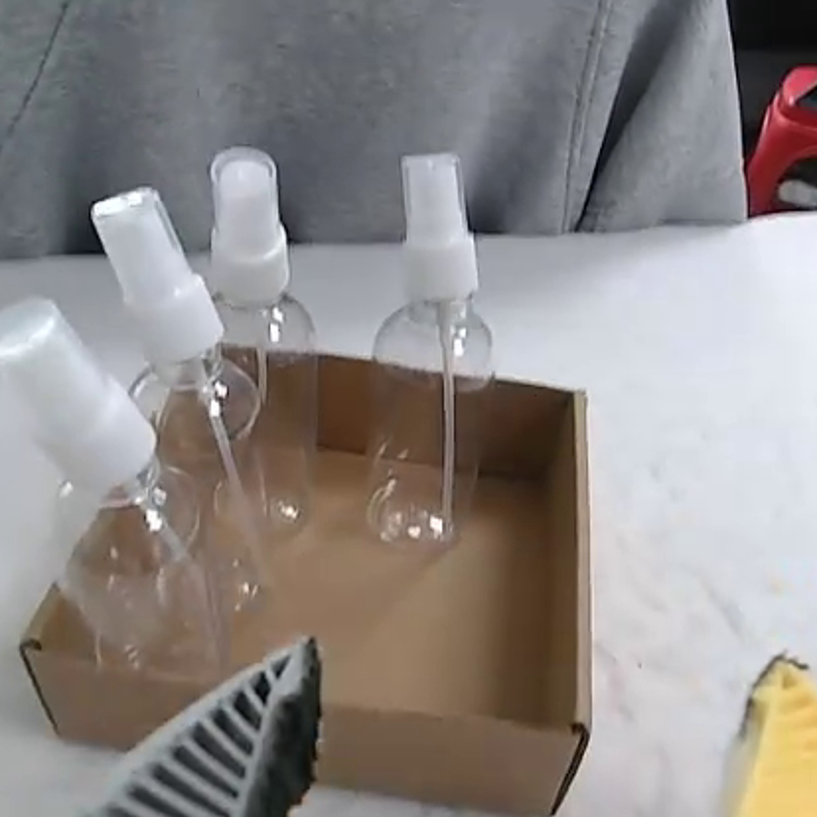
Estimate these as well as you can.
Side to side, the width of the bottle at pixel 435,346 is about 0.042 m.
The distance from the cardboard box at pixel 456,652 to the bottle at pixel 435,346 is 0.111 m.
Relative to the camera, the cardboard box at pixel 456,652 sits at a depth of 0.323 m.
